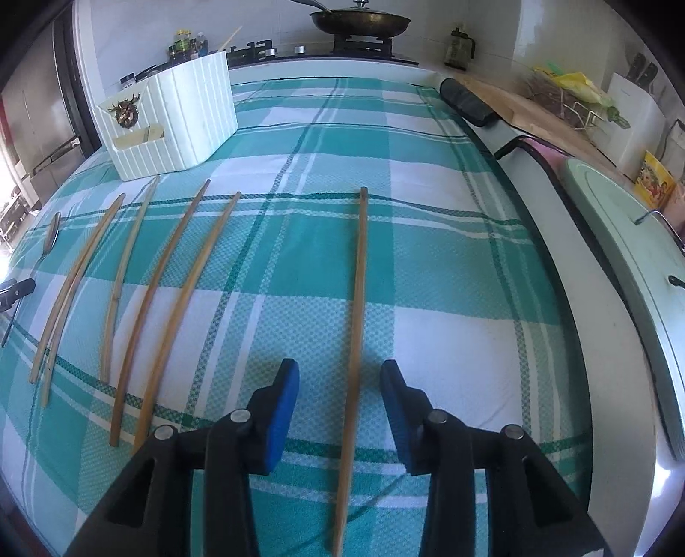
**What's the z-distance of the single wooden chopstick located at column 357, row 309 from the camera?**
5.6 in.

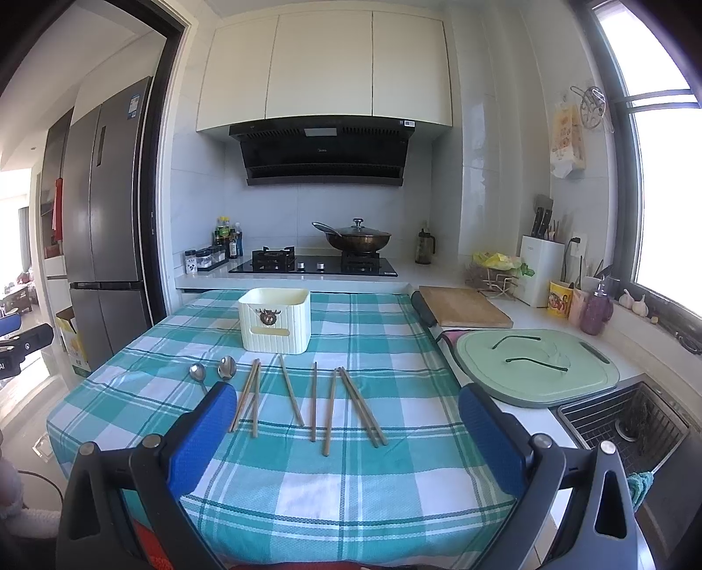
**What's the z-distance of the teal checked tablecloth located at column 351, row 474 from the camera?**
12.4 in.

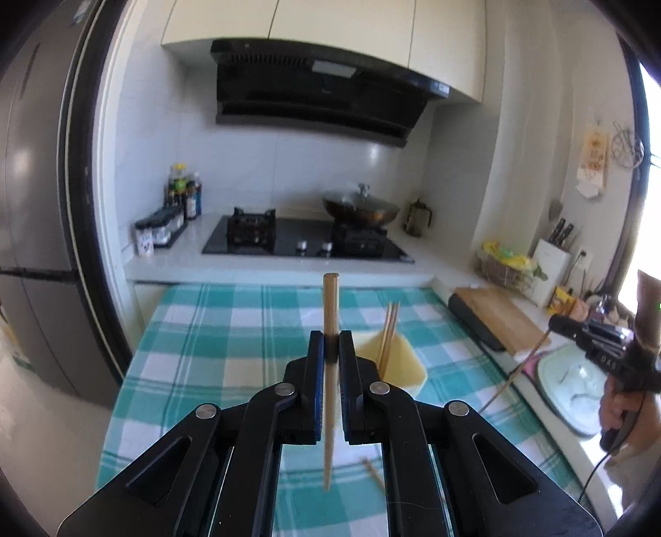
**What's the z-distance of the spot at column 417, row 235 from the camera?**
50.2 in.

